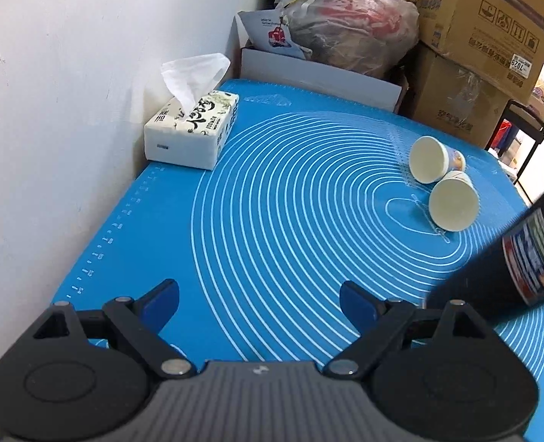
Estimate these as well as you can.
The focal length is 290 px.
The white wall at pixel (50, 120) appears at a camera distance of 167 mm.
From the viewpoint of this photo, the spot at pixel (423, 379) is 51 mm away.
The camera's distance to the spot at pixel (483, 223) is greater than its distance to the spot at pixel (74, 127) by 154 mm.
From the camera's viewpoint, the closer of the spot at pixel (376, 148) and the spot at pixel (117, 245) is the spot at pixel (117, 245).
The front-to-back separation from the spot at pixel (68, 258) back to the spot at pixel (428, 93) is 351 mm.
